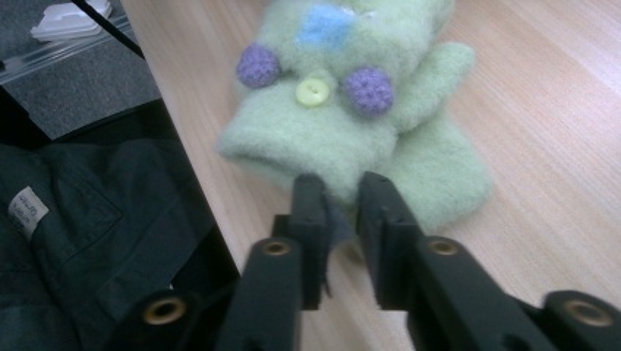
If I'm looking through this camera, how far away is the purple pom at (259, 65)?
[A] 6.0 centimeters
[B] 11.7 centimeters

[B] 11.7 centimeters

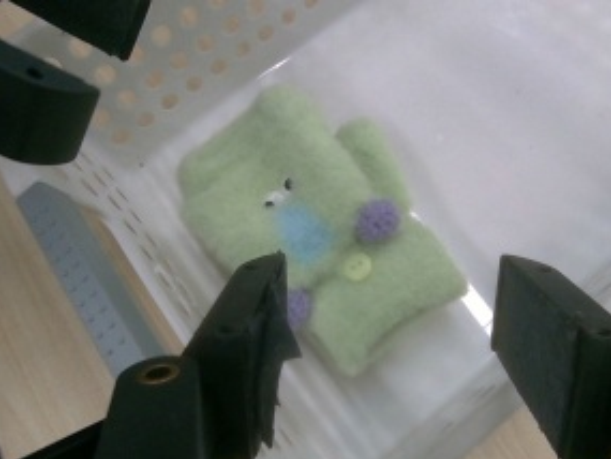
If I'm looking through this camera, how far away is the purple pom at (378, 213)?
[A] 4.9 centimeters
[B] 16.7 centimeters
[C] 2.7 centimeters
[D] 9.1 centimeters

[B] 16.7 centimeters

